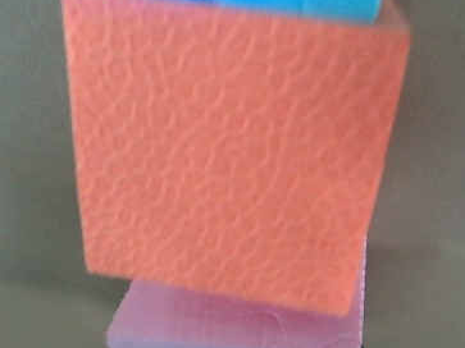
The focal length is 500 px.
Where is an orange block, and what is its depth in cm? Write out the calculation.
Location: (232, 127)
Opposite edges: (74, 147), (383, 157)
Size in pixels = √((383 - 74)² + (157 - 147)²) = 309 px
True size ≈ 5.9 cm
Depth = focal length · true size / size in pixels = 500 · 5.9 / 309 = 9.5 cm
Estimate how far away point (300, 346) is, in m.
0.116
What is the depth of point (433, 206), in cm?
16.0
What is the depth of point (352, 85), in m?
0.085
